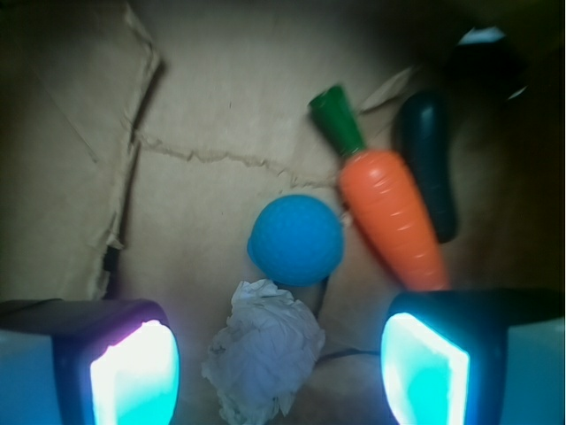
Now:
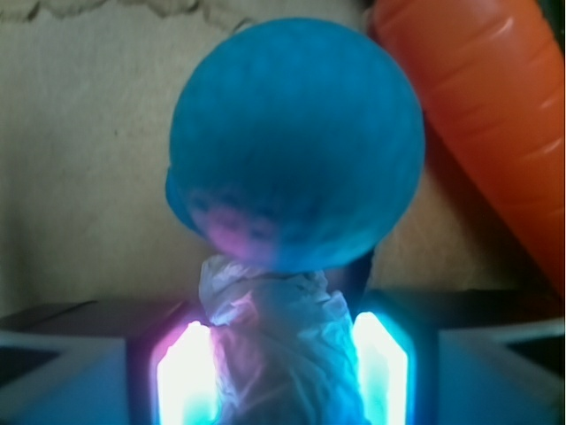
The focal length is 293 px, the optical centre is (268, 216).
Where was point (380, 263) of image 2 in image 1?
[333, 285]
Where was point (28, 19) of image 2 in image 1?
[187, 159]
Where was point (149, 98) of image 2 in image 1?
[238, 200]
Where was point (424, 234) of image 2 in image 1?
[357, 273]
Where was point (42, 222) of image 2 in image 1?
[185, 248]
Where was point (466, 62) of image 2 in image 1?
[368, 209]
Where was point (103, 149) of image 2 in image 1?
[216, 220]
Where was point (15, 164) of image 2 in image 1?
[176, 222]
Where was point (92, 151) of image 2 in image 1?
[211, 220]
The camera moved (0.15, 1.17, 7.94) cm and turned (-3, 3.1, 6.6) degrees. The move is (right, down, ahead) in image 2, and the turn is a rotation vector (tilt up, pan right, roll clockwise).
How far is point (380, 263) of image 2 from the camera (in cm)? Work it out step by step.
In image 1: (333, 285)
Lens distortion: small
With the camera's turn undone = (333, 285) rotated by (3, -3.1, -6.6) degrees = (322, 262)
Shift in x = 322 - 380 = -58 px
Pixels from centre = 322 - 268 = 54 px
Depth = (focal length * move right - pixels from centre * move ahead) / shift = (293 * 0.15 - 54 * 7.94) / (-58) = (43.95 - 428.76) / (-58) = -384.81 / (-58) = 6.6 cm
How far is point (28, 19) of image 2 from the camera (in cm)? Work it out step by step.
In image 1: (187, 159)
Lens distortion: too large to triangulate
Estimated depth ≈ 5.2 cm
